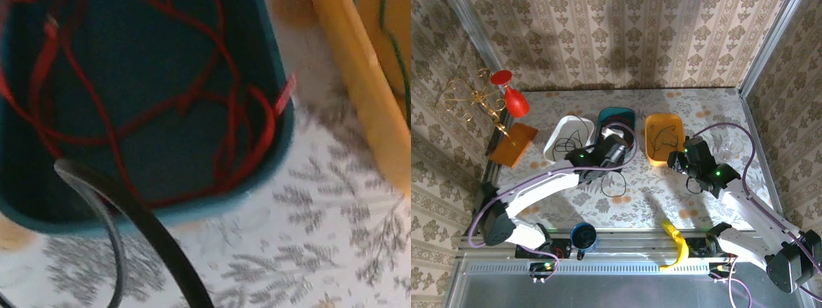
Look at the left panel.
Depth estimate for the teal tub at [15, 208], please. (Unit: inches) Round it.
9 in
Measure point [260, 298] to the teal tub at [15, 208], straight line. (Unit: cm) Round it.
14 cm
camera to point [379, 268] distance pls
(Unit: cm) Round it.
26 cm
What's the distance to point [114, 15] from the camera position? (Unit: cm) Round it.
34 cm
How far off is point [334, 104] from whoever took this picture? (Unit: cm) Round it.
31 cm
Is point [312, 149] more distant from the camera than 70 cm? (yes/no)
no
